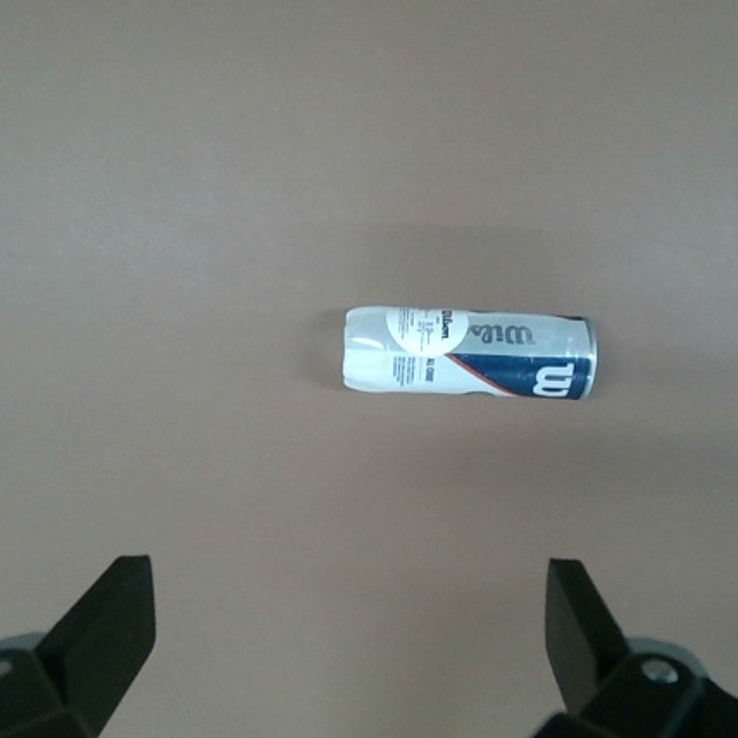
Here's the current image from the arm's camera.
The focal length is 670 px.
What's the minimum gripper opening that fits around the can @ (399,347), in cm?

7.0 cm

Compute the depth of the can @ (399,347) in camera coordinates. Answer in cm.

55.6 cm

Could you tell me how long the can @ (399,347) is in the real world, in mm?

211 mm

